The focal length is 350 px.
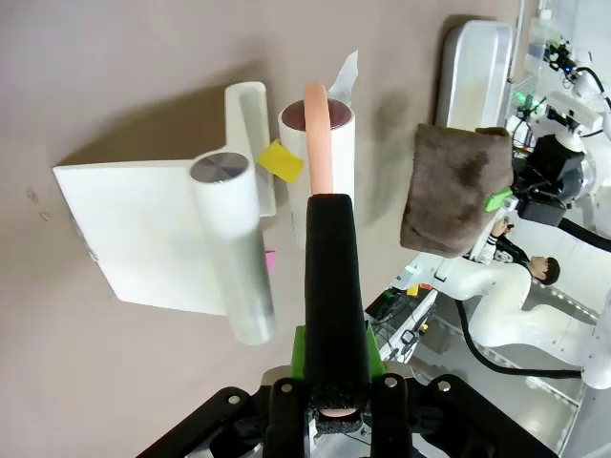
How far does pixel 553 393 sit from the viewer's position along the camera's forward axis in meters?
2.51

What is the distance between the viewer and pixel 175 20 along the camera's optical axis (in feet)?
0.50

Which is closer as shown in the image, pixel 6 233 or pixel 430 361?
pixel 6 233

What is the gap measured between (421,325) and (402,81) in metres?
1.16

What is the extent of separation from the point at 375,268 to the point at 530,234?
3684 millimetres

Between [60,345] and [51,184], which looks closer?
[51,184]

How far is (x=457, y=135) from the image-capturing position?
11.96 inches

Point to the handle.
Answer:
(331, 286)

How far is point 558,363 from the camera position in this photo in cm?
272.2

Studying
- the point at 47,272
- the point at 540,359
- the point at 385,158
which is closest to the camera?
the point at 47,272

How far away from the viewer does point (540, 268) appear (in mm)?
2374

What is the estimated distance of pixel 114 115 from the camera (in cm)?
15.7

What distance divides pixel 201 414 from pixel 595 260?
4.14m

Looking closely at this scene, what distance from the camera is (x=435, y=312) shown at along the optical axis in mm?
3466

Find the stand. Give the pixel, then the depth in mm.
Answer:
(153, 239), 163 mm

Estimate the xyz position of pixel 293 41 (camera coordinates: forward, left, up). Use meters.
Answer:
(0.219, 0.009, 0.137)

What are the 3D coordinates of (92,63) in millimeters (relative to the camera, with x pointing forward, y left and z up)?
(133, 105, 85)

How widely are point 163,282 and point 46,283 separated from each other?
0.08 metres

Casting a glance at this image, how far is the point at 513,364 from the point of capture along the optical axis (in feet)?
9.38
